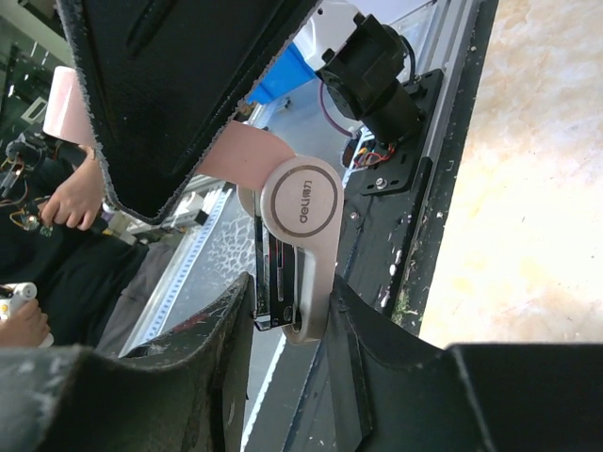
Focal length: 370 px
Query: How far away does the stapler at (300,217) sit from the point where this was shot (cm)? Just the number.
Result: 10.6
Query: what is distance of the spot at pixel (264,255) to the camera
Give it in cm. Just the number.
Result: 12.8
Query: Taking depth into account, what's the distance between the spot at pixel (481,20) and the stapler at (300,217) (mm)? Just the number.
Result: 554
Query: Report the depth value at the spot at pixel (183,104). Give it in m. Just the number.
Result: 0.081
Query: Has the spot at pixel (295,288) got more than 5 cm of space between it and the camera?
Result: Yes
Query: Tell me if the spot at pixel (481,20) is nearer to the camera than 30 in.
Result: Yes
